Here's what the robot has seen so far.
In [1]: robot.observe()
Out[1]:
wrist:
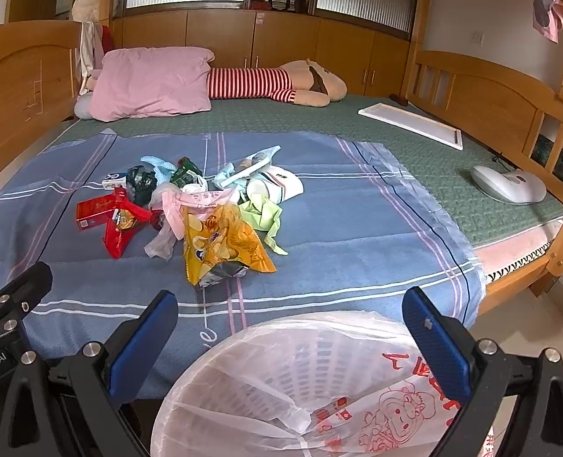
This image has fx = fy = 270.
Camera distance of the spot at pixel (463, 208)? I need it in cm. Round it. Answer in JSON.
{"answer_cm": 54}
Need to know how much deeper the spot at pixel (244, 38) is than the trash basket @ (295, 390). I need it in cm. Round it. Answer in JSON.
{"answer_cm": 91}
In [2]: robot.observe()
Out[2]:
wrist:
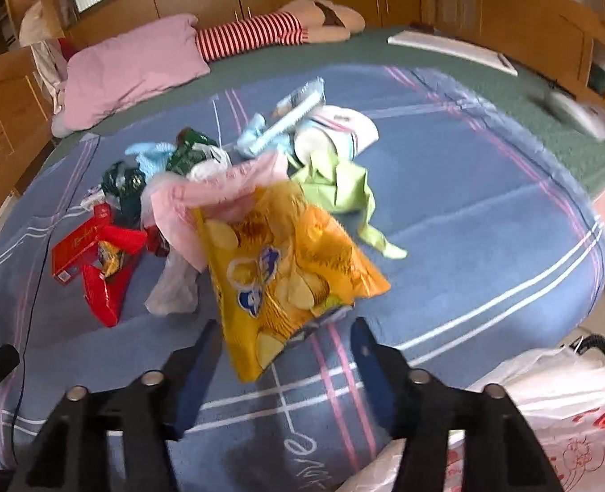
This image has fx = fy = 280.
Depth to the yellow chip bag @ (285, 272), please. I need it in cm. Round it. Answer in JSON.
{"answer_cm": 14}
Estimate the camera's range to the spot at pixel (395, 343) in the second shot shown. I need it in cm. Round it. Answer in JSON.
{"answer_cm": 17}
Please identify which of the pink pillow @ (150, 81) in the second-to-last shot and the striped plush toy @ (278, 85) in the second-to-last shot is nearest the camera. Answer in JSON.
{"answer": "pink pillow"}
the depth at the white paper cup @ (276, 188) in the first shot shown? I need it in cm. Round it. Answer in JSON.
{"answer_cm": 44}
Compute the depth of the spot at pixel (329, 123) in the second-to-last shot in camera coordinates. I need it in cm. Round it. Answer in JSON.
{"answer_cm": 93}
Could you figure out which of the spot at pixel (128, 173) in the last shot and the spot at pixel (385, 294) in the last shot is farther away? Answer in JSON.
{"answer": "spot at pixel (128, 173) in the last shot"}
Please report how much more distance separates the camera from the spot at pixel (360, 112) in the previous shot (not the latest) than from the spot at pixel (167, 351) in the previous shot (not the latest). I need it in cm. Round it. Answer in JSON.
{"answer_cm": 84}
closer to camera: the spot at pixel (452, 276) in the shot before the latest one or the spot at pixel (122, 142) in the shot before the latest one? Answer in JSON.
{"answer": "spot at pixel (452, 276) in the shot before the latest one"}
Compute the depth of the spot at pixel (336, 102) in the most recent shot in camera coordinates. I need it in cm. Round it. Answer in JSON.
{"answer_cm": 40}
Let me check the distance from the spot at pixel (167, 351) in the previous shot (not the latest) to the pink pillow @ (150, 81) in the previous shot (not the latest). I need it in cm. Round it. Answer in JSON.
{"answer_cm": 99}
